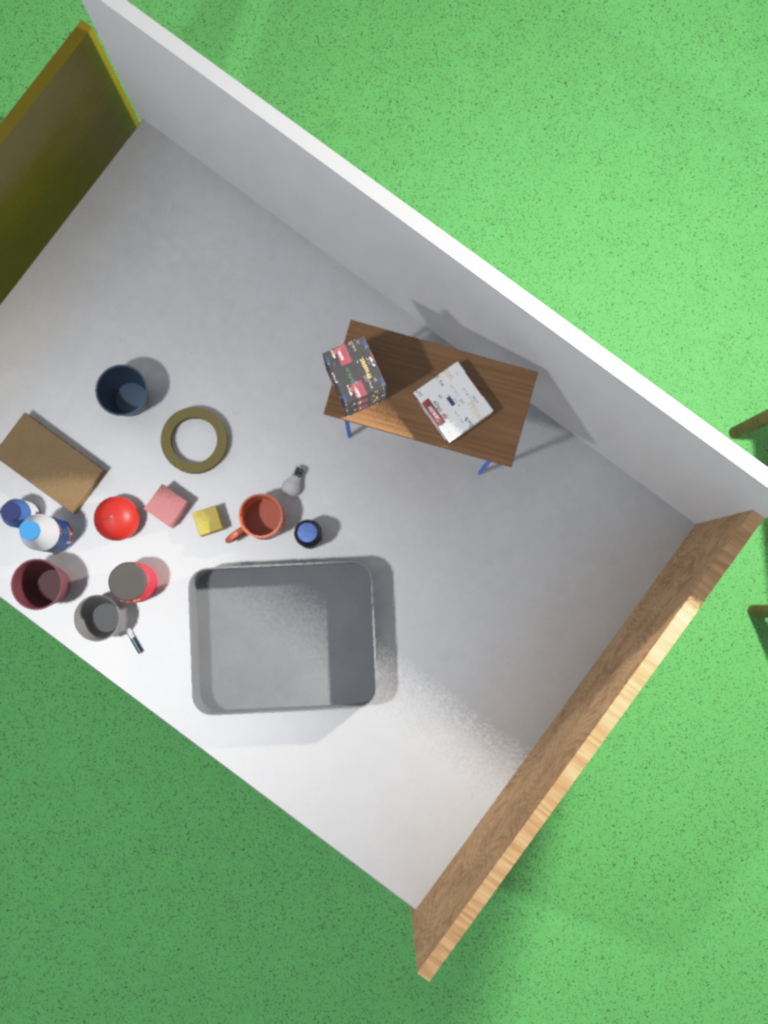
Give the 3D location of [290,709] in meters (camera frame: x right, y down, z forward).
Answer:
(-0.148, 0.313, 2.135)

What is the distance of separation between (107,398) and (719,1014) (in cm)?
177.7

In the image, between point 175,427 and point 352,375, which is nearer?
point 352,375

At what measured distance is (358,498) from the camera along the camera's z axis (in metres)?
2.223

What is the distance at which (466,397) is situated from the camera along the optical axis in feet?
6.224

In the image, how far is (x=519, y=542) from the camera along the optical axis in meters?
2.219

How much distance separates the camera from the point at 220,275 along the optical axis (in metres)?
2.247

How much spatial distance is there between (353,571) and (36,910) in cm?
115.0

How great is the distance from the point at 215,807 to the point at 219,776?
0.064 m

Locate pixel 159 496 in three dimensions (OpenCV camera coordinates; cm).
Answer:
(-36.2, -2.5, 217.2)

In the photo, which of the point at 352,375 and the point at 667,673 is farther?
the point at 667,673

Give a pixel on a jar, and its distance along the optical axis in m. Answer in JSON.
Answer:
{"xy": [133, 582], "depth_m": 2.111}

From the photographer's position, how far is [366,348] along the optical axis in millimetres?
1803

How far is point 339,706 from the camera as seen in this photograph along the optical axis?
2149mm

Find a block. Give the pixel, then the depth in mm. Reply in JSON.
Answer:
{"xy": [208, 521], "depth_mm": 2179}

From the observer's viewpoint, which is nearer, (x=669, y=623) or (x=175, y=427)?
(x=669, y=623)

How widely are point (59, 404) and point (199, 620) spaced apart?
1.402ft

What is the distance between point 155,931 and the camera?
9.165 feet

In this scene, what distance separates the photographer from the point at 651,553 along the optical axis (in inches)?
87.33
